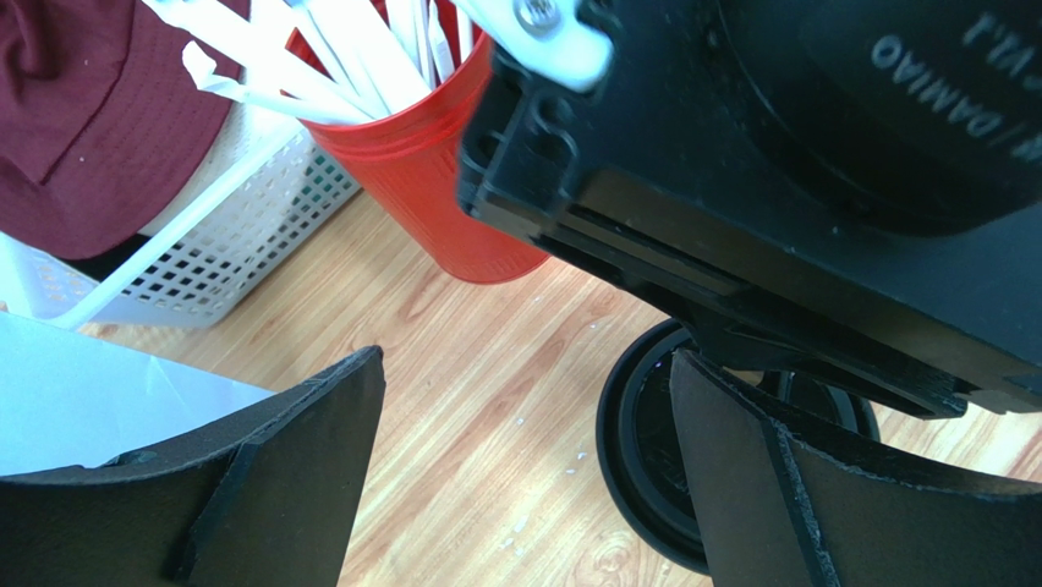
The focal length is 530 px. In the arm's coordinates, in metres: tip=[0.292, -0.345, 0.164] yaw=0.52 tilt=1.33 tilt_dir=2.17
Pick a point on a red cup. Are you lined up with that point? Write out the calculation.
Red cup: at (395, 152)
Going straight down, the gripper lands at: (613, 452)
Error right in the image ≈ -0.064 m
Error up in the image ≈ 0.103 m
Image right, in the arm's axes = (cos(yaw), sin(yaw)) = (cos(0.52), sin(0.52)) = (0.868, 0.497)
Image up, in the arm's axes = (-sin(yaw), cos(yaw)) = (-0.497, 0.868)
Move = error right * image right + error up * image up = -0.064 * (0.868, 0.497) + 0.103 * (-0.497, 0.868) = (-0.107, 0.058) m
Target = tip + move = (0.292, -0.345) + (-0.107, 0.058) = (0.185, -0.287) m
Distance to move = sqrt((-0.107)^2 + 0.058^2) = 0.122 m
Lined up (within 0.02 m)? 0.122 >= 0.02, so no
